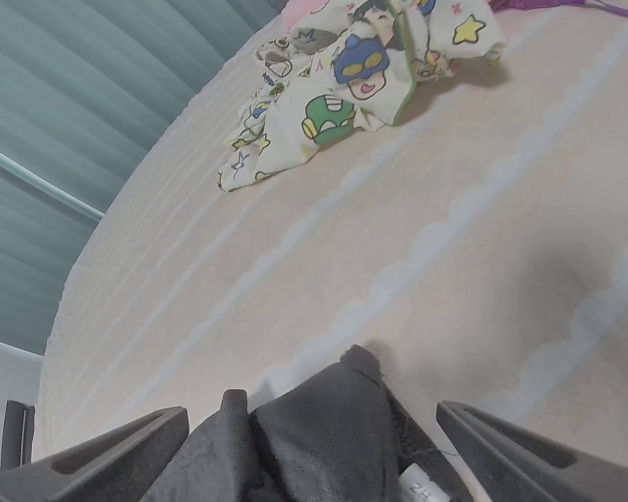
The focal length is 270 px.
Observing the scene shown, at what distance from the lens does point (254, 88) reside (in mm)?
455

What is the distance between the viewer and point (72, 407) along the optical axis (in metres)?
0.338

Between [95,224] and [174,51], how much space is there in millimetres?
1029

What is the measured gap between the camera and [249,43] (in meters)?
0.831

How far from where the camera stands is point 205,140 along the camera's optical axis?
1.523 ft

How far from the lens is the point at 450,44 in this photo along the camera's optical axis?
136 mm

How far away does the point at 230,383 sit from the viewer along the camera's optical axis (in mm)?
161

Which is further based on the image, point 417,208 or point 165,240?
point 165,240

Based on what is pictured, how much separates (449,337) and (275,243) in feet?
0.443

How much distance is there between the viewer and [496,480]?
0.155 feet

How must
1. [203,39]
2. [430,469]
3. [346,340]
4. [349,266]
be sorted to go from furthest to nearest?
[203,39]
[349,266]
[346,340]
[430,469]

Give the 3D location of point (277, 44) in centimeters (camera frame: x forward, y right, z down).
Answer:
(26.7, -3.9, -23.7)

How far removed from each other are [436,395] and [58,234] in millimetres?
1901

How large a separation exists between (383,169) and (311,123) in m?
0.073

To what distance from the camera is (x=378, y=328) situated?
12.7 cm

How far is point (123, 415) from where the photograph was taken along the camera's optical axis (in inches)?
8.67

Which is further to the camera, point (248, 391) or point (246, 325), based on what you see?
point (246, 325)

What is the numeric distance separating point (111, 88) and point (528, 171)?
1.549m

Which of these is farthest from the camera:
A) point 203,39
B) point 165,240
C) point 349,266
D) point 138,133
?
point 138,133

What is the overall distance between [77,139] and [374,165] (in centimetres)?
155.5

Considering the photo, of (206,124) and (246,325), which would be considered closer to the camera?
(246,325)

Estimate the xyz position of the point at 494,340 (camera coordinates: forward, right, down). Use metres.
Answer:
(0.096, 0.075, 0.035)

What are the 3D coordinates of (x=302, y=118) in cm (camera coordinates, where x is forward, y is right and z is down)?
(20.7, -0.9, -10.7)
